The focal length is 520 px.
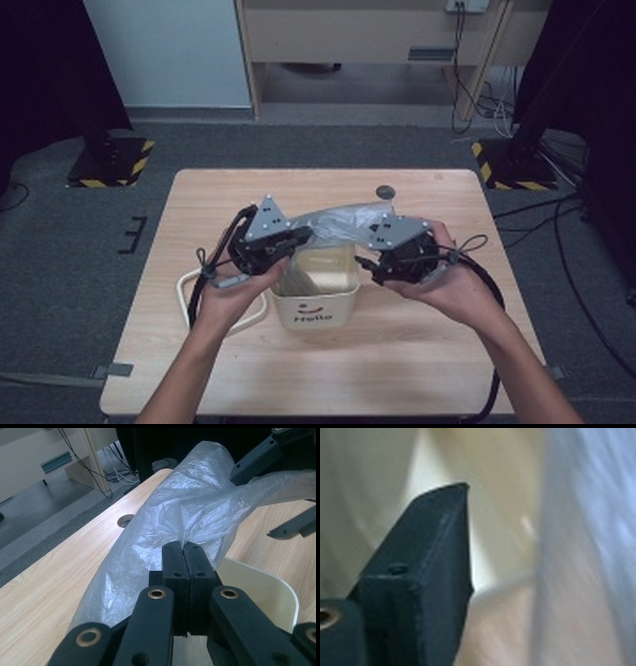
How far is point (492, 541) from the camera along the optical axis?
322mm

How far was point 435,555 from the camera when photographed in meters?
0.078

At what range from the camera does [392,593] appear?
0.236ft

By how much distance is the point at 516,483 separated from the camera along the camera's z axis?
32.4 cm

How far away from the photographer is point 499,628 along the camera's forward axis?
30.6 centimetres

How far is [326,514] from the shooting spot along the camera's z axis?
0.291 m

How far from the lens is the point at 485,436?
32.3 cm

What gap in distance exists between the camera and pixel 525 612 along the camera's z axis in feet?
1.031

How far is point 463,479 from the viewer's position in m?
0.335
